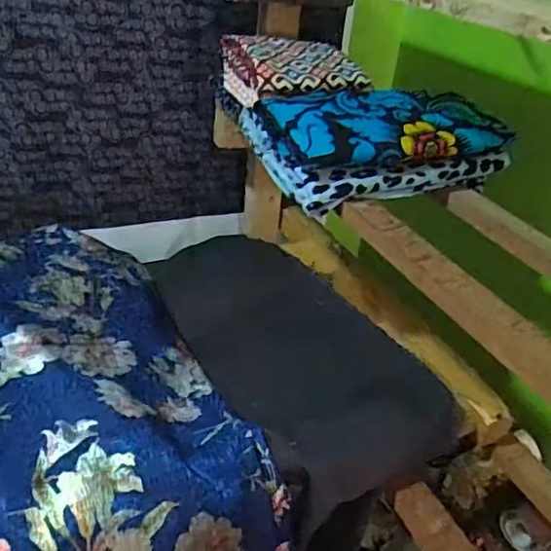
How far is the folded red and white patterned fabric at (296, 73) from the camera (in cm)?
81.5
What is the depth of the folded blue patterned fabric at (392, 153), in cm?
71.2
